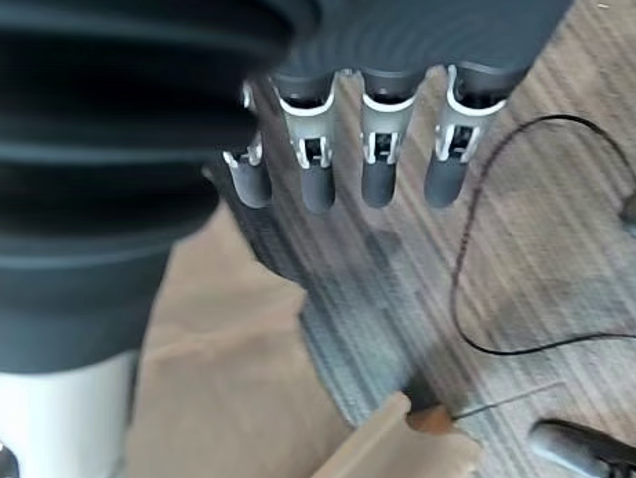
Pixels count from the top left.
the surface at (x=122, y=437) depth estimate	74mm
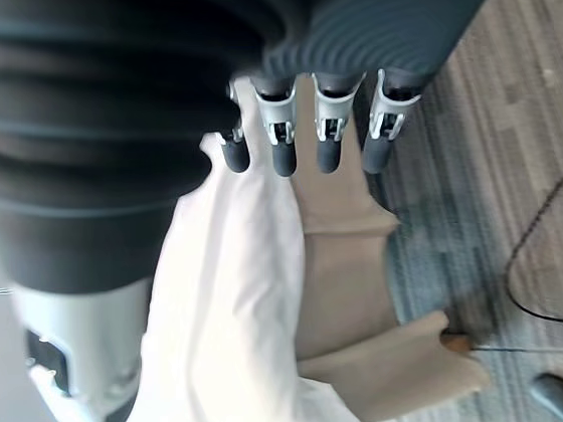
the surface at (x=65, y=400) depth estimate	74mm
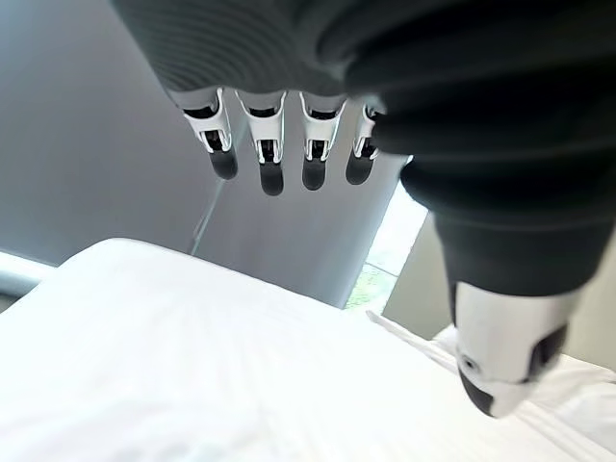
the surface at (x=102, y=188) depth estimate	958mm
